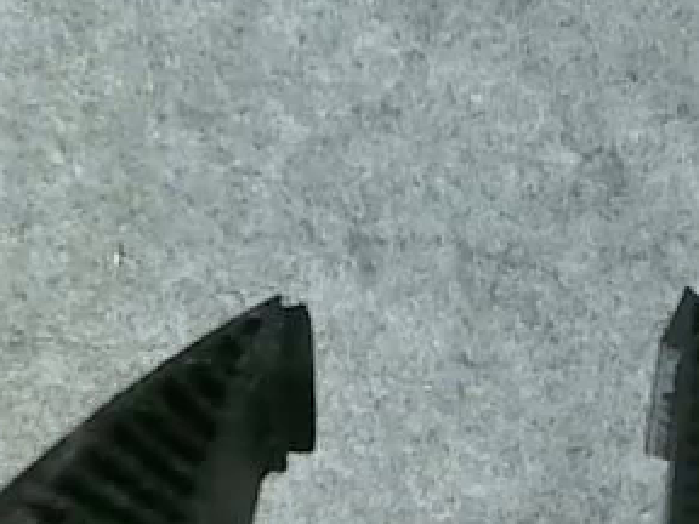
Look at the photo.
The camera is separated from pixel (246, 103) by 249 millimetres.
Pixel (246, 73) has a depth from the camera of 247 millimetres.
The extra depth of pixel (394, 498) over pixel (688, 476) is 169 millimetres.
